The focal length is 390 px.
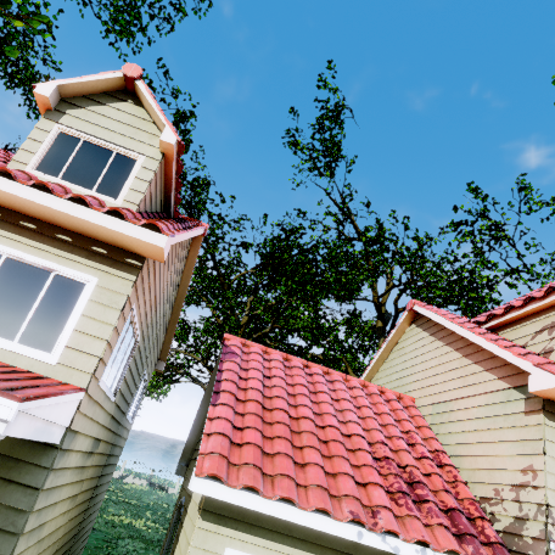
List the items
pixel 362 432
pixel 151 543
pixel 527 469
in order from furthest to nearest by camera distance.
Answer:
pixel 151 543 → pixel 362 432 → pixel 527 469

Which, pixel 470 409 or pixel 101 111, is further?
pixel 470 409

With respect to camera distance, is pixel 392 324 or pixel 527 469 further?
pixel 392 324

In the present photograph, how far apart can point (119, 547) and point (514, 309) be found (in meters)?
15.2

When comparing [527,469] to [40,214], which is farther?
[527,469]

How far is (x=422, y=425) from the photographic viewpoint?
29.9ft

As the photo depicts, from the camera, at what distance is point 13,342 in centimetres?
497

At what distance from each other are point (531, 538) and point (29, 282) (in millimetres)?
8559

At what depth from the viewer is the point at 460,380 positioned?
9048mm

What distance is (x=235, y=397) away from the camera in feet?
24.1

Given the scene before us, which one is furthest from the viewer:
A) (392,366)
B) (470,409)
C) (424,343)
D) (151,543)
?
(151,543)

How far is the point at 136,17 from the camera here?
77.1 ft

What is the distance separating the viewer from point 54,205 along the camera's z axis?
5.45 meters

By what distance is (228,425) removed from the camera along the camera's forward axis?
6386 mm

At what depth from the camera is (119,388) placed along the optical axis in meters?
7.43

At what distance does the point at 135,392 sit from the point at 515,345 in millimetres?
8906

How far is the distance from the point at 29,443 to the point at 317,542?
173 inches

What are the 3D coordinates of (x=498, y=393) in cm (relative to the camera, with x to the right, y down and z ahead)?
(430, 233, 788)

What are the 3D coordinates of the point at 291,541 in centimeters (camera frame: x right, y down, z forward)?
(20, 404, 563)

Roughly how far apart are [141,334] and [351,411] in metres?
4.82

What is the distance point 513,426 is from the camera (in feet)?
23.7

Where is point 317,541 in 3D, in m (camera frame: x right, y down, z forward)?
(0.60, 4.08, 5.73)

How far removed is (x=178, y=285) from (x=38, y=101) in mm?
6041
